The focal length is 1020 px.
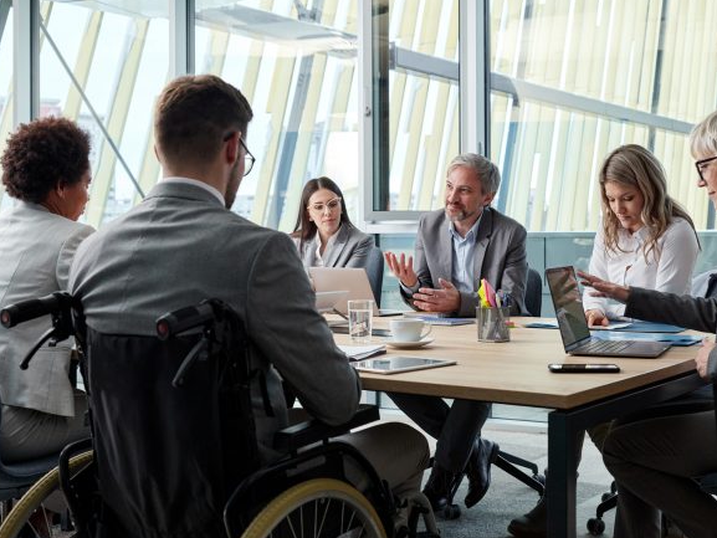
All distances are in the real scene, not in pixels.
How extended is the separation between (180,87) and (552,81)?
3.99m

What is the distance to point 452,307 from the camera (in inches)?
149

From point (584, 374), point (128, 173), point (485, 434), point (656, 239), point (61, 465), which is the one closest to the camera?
point (61, 465)

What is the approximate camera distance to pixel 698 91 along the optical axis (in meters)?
5.19

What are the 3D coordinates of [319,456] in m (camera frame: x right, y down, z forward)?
(-0.07, 0.34, 1.84)

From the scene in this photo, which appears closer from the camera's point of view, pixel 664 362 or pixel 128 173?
pixel 664 362

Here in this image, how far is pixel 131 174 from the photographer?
7085mm

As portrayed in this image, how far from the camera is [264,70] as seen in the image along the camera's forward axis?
260 inches

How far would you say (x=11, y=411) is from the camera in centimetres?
253

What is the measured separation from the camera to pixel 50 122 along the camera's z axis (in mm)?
2900

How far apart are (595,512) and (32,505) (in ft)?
7.59

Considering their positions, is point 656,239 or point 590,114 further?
point 590,114

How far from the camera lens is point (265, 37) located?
21.7 ft

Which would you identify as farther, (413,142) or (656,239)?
(413,142)

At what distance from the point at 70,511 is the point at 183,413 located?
14.3 inches

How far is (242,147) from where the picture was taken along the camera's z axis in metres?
2.03

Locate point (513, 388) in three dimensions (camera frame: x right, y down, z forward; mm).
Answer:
(326, 250, 2122)

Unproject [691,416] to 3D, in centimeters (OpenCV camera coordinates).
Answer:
(82, 36, 247)

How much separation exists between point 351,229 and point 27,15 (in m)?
4.01

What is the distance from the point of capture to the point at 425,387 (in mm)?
2235

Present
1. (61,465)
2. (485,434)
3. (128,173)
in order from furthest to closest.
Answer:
(128,173) > (485,434) > (61,465)

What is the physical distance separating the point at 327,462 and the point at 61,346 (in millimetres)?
1083

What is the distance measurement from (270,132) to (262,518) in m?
5.16
